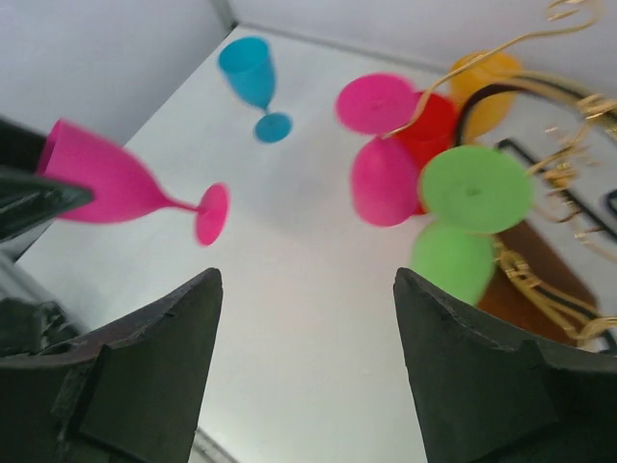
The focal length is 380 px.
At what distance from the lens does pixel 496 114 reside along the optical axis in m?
0.478

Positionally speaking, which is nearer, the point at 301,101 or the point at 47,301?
the point at 47,301

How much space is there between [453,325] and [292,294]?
473 millimetres

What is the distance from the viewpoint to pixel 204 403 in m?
0.506

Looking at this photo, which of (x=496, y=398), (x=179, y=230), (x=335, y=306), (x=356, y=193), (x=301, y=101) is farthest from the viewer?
(x=301, y=101)

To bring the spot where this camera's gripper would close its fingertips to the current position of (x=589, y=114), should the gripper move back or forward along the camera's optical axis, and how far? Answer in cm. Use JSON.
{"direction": "forward", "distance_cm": 10.8}

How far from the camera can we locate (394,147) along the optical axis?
396mm

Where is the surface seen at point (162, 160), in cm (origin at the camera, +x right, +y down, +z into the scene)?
(-29.5, -13.9, 74.1)

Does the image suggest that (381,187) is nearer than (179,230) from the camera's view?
Yes

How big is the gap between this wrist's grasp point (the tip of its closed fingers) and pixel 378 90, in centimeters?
25.4

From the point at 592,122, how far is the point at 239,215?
49.7 centimetres

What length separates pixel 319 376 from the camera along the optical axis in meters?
0.492

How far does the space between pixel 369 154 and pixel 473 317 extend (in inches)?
12.80

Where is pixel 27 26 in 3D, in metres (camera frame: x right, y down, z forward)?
(-0.473, -0.341, 0.622)

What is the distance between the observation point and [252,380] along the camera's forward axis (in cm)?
50.7

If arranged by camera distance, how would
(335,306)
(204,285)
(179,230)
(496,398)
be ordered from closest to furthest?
(496,398), (204,285), (335,306), (179,230)

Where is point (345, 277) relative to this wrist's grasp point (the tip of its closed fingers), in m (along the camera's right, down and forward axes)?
(0.051, 0.050, 0.399)

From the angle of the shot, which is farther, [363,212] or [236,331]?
[236,331]

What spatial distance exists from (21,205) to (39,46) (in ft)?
1.740

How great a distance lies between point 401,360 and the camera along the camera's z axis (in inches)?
18.88

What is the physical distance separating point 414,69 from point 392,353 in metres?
0.528

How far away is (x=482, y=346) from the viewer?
0.075 meters

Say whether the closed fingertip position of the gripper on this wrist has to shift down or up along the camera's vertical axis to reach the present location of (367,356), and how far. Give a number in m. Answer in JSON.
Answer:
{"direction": "down", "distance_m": 0.146}

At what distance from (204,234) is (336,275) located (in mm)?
216

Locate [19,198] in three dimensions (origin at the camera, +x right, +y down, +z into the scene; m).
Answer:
(-0.222, -0.025, 0.283)

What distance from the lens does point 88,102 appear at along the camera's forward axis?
750 mm

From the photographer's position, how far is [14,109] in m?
0.653
